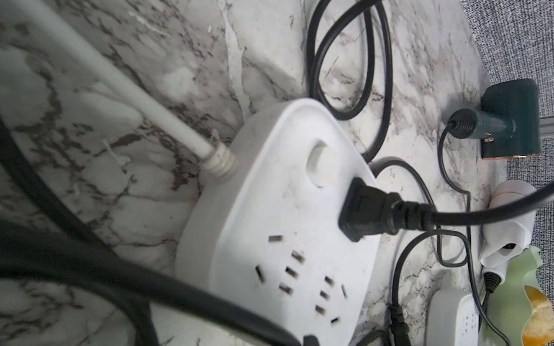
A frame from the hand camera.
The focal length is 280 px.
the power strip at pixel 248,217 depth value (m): 0.09
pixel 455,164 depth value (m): 0.35
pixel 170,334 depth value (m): 0.10
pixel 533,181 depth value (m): 0.65
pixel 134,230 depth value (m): 0.10
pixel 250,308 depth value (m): 0.09
